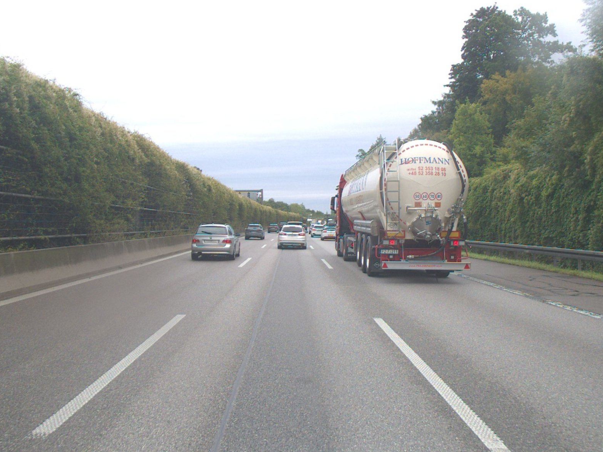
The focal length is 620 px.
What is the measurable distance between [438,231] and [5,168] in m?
10.5

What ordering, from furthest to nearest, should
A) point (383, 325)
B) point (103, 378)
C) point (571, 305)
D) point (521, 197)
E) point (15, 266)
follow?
point (521, 197) → point (15, 266) → point (571, 305) → point (383, 325) → point (103, 378)

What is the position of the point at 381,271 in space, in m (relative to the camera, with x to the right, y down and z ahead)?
(2.26, 1.22, 17.42)

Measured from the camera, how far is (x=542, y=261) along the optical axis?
2400cm

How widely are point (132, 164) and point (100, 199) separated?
3.97 meters

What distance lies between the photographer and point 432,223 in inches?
616

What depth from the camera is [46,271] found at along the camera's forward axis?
14.8m

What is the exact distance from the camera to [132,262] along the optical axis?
22.3m

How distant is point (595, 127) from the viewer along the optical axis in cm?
2649

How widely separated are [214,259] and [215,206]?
958 inches

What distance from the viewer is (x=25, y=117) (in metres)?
14.5

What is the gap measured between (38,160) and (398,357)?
455 inches

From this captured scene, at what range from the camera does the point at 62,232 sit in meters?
18.0

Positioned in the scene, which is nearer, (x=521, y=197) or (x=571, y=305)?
(x=571, y=305)

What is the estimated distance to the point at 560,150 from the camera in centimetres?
2378

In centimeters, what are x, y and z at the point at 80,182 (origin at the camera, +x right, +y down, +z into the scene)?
(-671, -125, 1886)

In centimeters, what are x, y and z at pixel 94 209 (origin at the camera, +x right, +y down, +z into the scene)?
(-651, -50, 1955)

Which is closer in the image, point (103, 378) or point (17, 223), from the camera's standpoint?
point (103, 378)

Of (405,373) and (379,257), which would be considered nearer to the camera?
(405,373)

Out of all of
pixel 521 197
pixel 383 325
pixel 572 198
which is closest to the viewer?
pixel 383 325

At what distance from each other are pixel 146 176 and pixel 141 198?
198cm

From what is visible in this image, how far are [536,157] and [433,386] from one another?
20609mm

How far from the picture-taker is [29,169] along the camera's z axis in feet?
51.2
